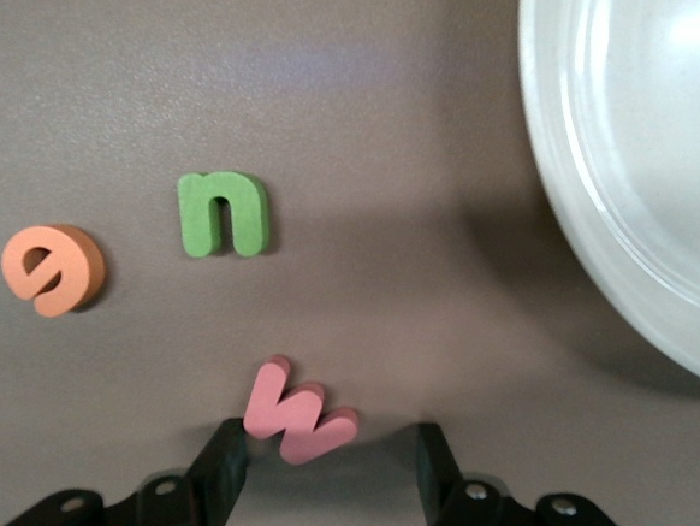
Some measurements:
Any beige plate in view? Answer yes or no. yes
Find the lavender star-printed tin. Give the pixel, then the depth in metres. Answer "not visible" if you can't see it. not visible
I'm checking: the spot at (x=475, y=396) further than 0.061 m from the camera? Answer yes or no. yes
